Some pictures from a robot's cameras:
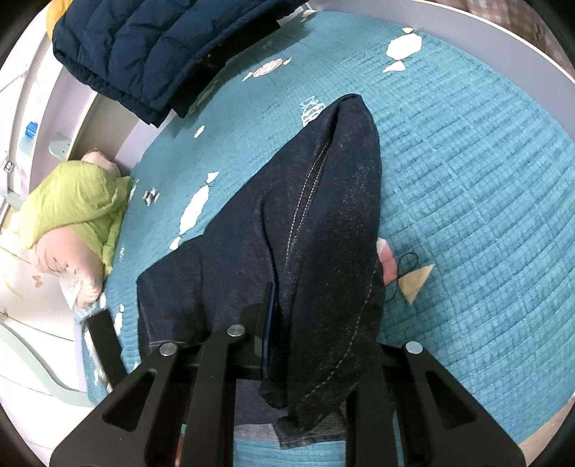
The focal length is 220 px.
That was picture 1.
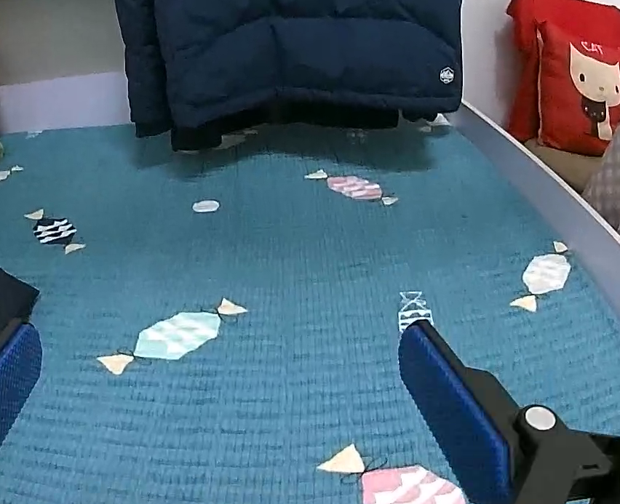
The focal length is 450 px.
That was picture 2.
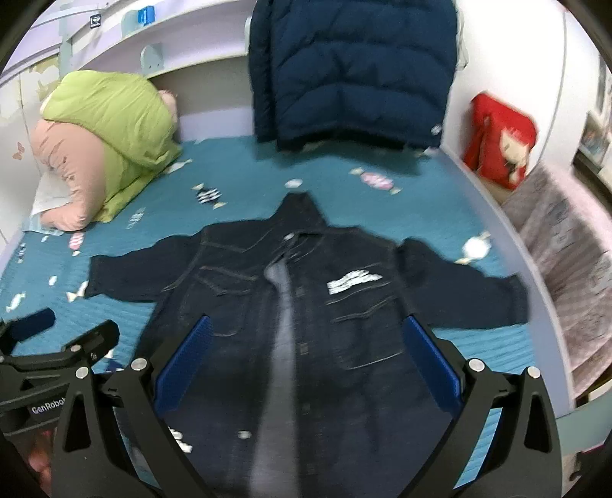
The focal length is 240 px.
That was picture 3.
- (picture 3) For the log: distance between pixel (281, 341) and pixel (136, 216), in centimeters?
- 60.0 cm or so.
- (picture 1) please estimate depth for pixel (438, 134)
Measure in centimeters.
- Its depth is about 18.3 cm.
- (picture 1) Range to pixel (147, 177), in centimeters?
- That's 70.3 cm.
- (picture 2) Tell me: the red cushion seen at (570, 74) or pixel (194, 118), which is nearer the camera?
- Pixel (194, 118) is closer to the camera.
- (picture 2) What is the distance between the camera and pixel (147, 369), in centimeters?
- Estimated at 44.9 cm.
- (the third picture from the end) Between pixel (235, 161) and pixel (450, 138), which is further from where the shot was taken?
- The farther one is pixel (235, 161).
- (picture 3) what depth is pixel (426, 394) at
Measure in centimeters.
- Pixel (426, 394) sits about 27.5 cm away.
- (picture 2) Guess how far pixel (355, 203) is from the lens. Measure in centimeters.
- 73.3 cm, roughly.
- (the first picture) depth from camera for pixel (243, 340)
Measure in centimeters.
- It's roughly 7.8 cm from the lens.
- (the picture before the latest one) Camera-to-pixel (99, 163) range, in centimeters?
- It's 83.7 cm away.
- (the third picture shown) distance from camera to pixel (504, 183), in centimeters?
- About 74.7 cm.
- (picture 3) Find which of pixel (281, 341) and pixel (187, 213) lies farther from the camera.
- Probably pixel (187, 213).
